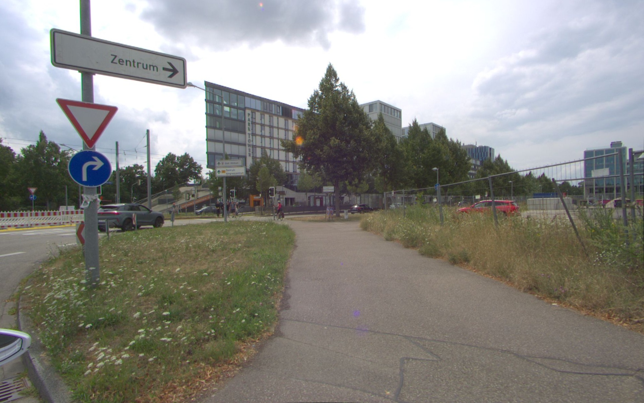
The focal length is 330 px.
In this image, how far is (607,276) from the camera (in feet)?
14.4

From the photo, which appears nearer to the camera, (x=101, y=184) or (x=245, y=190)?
(x=101, y=184)

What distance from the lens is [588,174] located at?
5.04 metres

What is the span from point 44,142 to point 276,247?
56.8m

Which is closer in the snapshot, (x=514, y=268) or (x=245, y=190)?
(x=514, y=268)

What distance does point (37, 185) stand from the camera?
47803 millimetres

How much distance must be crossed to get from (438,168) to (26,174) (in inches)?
2299

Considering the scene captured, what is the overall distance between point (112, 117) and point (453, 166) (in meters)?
53.4

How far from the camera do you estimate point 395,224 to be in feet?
43.8

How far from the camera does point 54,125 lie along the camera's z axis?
512 cm

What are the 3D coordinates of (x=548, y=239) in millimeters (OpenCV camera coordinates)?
(4181, 559, 6085)

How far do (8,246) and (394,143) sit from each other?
36508 mm

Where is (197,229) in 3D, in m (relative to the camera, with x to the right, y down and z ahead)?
(-6.76, 1.15, 17.83)

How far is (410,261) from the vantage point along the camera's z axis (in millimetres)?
7853

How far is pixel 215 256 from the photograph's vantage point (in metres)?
8.47

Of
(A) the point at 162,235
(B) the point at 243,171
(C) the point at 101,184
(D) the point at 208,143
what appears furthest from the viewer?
(D) the point at 208,143

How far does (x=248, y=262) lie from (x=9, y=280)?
4.81 metres

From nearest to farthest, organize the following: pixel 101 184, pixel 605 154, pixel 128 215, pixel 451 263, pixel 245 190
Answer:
pixel 605 154 < pixel 101 184 < pixel 451 263 < pixel 128 215 < pixel 245 190

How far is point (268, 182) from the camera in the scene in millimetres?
56387

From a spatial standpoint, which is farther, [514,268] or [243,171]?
[243,171]

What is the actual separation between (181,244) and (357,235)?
7261 millimetres

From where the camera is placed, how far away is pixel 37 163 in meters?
48.1

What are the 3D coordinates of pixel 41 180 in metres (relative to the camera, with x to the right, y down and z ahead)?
(-42.77, -3.99, 50.05)
